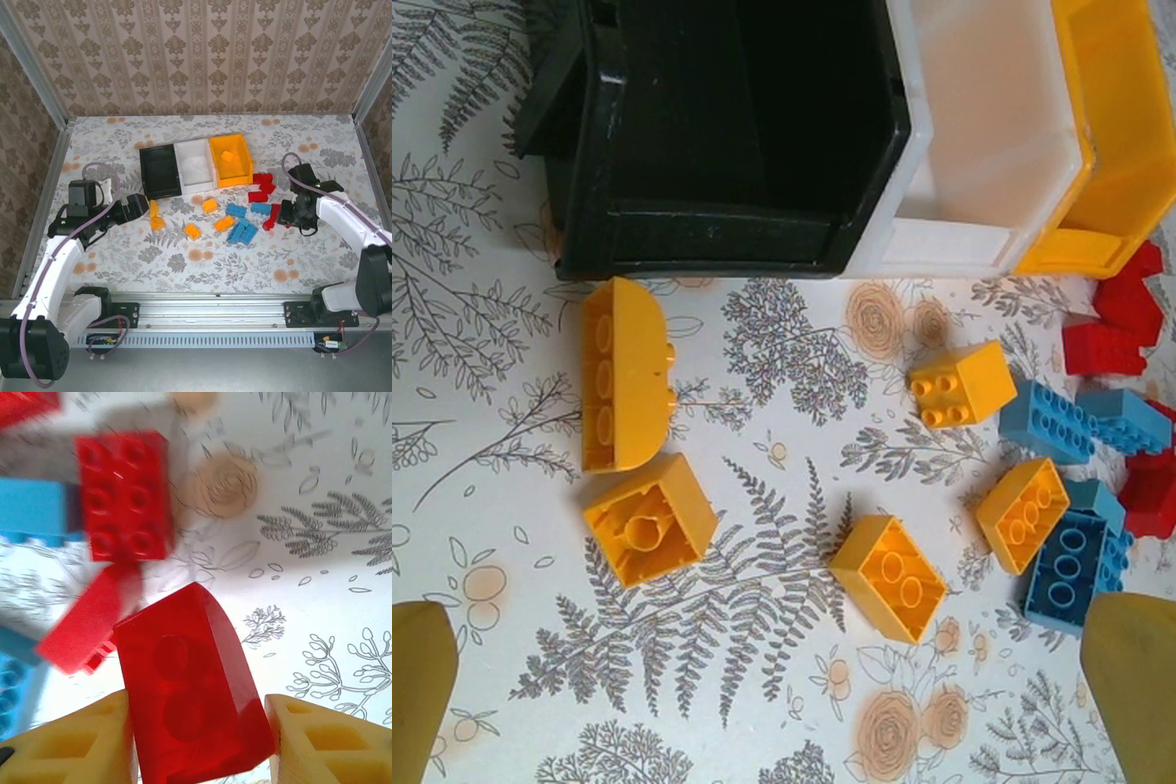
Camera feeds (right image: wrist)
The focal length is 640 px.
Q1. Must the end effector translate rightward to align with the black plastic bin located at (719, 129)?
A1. Nope

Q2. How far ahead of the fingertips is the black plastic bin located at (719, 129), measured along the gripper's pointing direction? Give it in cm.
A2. 22.9

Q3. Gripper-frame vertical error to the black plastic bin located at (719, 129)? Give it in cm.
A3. 5.4 up

